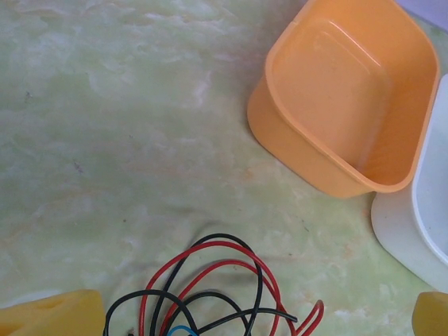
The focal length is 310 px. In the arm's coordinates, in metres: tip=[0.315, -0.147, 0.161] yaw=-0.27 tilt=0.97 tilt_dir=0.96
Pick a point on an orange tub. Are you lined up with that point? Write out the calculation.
Orange tub: pixel (349, 87)
Where the gripper would land if lowered vertically: (174, 300)
Offset right in the image ≈ 0.184 m
Offset up in the image ≈ 0.246 m
Image right, in the arm's axes = (cos(yaw), sin(yaw)) = (cos(-0.27), sin(-0.27)) = (0.964, -0.267)
Image up, in the arm's axes = (-sin(yaw), cos(yaw)) = (0.267, 0.964)
Move = offset right × image right + offset up × image up = 0.184 × (0.964, -0.267) + 0.246 × (0.267, 0.964) = (0.243, 0.188) m
Goal = tip + move = (0.315, -0.147) + (0.243, 0.188) = (0.558, 0.041) m
Distance to move = √(0.243² + 0.188²) = 0.307 m
Lined up (within 0.02 m)? 0.307 ≥ 0.02, so no
